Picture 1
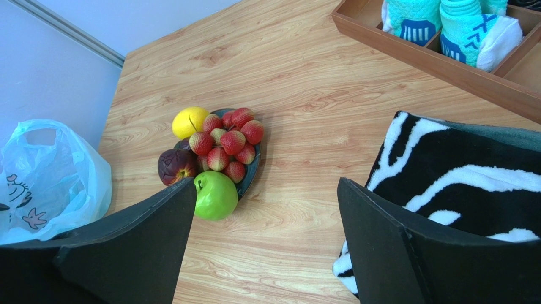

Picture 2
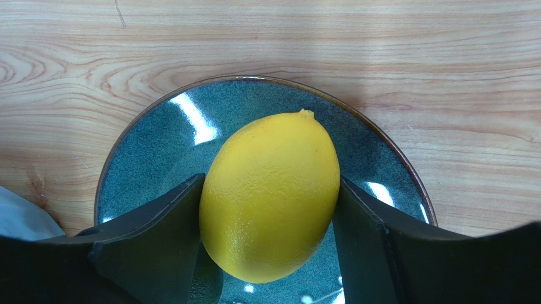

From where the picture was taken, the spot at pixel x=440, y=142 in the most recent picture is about 15.3 centimetres away.
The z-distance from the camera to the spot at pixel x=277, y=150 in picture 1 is 48.2 centimetres.
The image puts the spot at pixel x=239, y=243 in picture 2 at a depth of 11.0 centimetres.
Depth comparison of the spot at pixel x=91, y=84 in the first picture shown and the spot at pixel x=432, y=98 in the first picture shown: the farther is the spot at pixel x=91, y=84 in the first picture shown.
